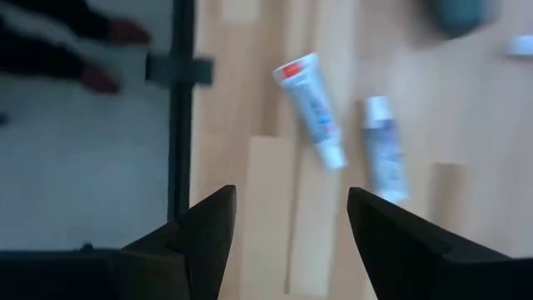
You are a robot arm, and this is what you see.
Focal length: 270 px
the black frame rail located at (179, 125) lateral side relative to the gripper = left
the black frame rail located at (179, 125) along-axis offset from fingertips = 14.9 centimeters
